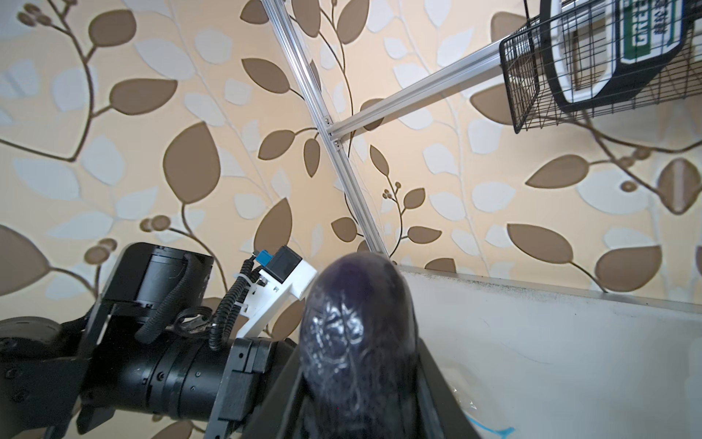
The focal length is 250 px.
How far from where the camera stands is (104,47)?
0.409 m

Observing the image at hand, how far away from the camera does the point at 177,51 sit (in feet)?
1.562

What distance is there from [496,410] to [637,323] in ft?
0.801

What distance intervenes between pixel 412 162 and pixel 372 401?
550 mm

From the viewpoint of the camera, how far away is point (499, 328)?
1.476 feet

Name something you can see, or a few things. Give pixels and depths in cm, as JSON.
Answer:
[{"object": "dark eggplant", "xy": [357, 334], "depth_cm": 6.6}]

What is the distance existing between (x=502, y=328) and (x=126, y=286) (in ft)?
1.740

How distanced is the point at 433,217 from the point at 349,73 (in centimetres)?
37.9

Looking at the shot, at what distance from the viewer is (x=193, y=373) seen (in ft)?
0.629

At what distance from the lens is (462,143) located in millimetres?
482

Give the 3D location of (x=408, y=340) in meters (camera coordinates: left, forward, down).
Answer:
(-0.014, 0.071, 0.034)

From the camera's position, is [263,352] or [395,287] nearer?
[395,287]

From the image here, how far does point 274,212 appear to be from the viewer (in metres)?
0.593

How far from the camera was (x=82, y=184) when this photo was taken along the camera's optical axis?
1.264 feet

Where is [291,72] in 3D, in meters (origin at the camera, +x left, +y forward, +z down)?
(0.178, 0.643, -0.345)

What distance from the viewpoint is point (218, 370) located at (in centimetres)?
19.5

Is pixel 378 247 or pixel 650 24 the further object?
pixel 378 247

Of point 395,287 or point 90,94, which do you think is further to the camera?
point 90,94
